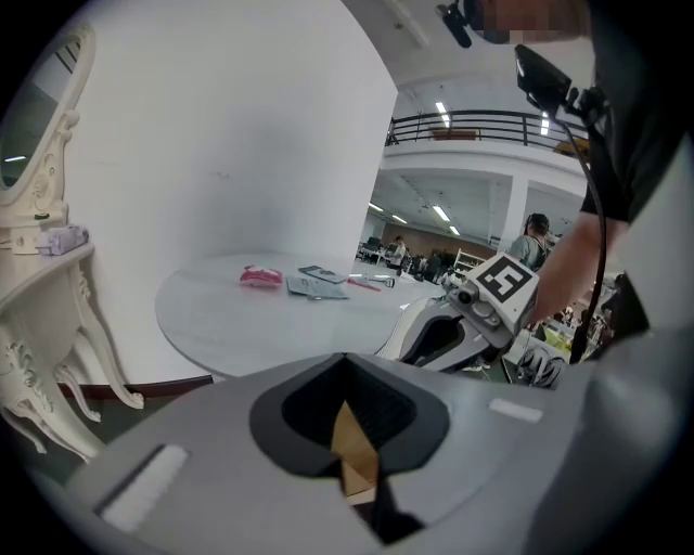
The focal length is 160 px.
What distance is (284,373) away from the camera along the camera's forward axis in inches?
3.05

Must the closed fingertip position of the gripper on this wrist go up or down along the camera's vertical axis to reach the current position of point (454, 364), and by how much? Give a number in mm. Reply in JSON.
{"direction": "down", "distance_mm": 43}

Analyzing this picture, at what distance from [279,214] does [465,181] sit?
359.5 centimetres

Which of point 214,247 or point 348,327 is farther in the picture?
point 214,247

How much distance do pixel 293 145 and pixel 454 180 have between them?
3.50 metres

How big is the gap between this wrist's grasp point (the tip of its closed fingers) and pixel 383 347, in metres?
0.16

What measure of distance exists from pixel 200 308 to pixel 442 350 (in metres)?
0.35

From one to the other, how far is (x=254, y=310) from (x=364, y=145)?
1.00 metres

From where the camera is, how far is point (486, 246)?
4.19 m

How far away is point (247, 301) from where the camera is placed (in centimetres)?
27.0

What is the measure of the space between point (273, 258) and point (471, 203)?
4.59 meters

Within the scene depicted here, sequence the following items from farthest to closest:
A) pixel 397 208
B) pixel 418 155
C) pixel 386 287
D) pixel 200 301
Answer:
pixel 397 208 > pixel 418 155 > pixel 386 287 > pixel 200 301

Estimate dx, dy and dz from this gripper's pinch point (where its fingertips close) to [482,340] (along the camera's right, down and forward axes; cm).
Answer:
(14.5, 1.8, 3.5)

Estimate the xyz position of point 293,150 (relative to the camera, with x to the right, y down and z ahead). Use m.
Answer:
(-0.214, -0.530, 0.565)

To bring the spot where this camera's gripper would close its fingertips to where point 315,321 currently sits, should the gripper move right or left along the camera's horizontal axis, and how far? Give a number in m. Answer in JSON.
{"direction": "left", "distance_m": 0.060}

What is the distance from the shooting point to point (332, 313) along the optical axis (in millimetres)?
318

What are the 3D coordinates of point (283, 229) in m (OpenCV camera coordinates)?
(-0.269, -0.211, 0.678)

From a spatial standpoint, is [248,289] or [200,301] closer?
[200,301]

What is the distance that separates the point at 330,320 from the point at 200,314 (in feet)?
0.70

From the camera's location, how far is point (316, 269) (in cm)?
59.3

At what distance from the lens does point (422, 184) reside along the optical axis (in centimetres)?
343.8

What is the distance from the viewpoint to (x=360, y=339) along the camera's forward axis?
25.8 centimetres

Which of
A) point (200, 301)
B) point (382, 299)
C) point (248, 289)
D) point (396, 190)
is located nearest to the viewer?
point (200, 301)

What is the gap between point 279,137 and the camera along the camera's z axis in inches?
19.90

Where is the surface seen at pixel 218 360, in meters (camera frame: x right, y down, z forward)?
(-0.138, 0.091, 0.141)

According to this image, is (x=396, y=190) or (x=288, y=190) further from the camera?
(x=396, y=190)

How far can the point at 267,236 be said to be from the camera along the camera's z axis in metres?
0.64
